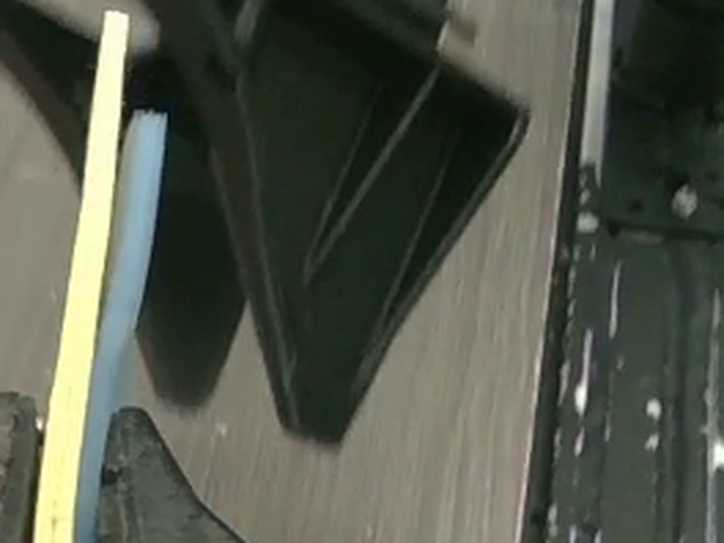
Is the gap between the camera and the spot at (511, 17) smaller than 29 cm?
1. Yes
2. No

2.

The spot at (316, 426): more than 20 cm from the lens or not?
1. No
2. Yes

2.

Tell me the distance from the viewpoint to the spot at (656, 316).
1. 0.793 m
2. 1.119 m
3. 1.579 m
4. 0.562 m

4.

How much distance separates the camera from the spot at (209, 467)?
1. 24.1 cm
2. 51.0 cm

2.

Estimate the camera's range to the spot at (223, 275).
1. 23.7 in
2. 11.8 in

2.

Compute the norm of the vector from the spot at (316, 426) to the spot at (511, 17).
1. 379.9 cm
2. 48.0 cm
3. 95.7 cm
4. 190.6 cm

2.

